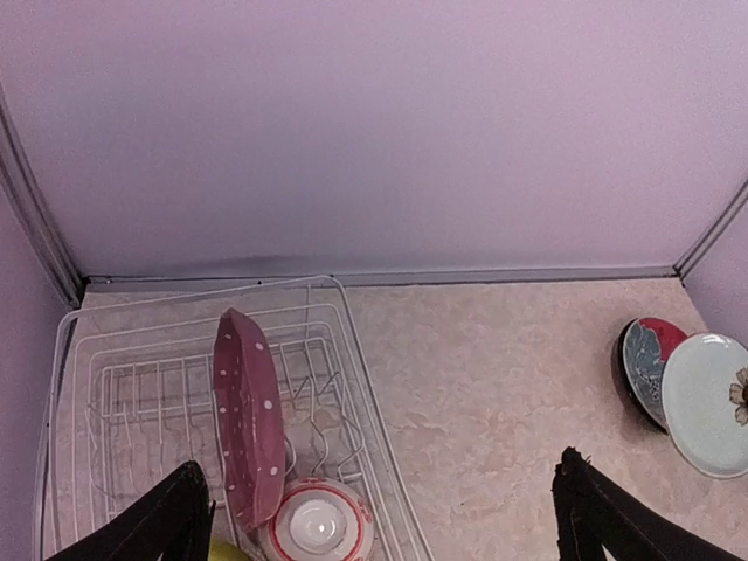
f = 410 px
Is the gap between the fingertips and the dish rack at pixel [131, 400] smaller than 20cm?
No.
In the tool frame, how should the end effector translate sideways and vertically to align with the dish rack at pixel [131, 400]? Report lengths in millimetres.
286mm to the left and 220mm down.
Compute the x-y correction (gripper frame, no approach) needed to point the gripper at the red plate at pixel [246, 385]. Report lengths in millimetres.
89mm to the left and 94mm down.
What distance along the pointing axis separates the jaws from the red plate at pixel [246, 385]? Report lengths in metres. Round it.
0.15m.
